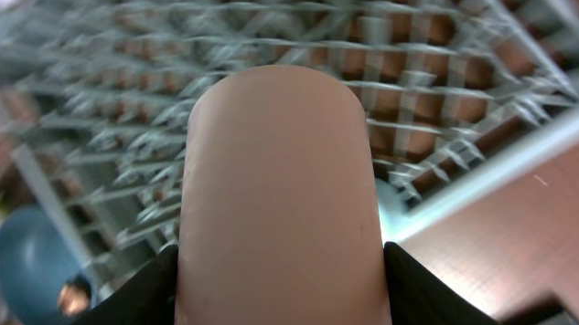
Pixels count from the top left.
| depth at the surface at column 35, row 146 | 34.9 cm |
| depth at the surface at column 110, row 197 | 38.5 cm |
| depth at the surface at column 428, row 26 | 27.3 cm |
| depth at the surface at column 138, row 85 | 38.1 cm |
